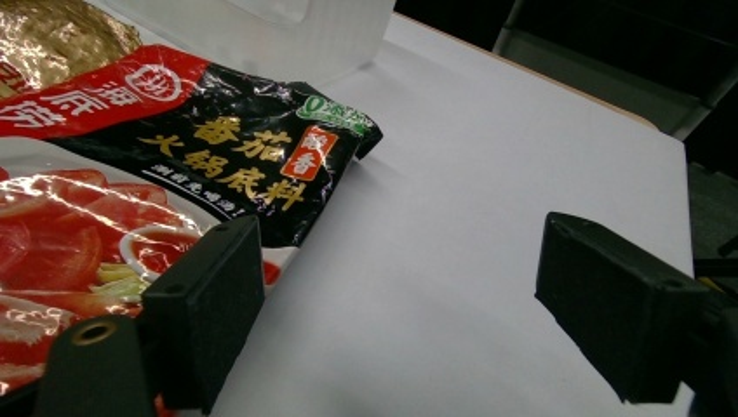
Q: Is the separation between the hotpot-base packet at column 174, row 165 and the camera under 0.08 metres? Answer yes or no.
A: no
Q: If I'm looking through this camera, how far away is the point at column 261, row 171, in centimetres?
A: 17.2 centimetres
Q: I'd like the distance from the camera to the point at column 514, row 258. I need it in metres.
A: 0.198 metres
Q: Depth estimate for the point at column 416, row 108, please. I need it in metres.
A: 0.293 metres
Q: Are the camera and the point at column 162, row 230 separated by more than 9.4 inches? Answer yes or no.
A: no
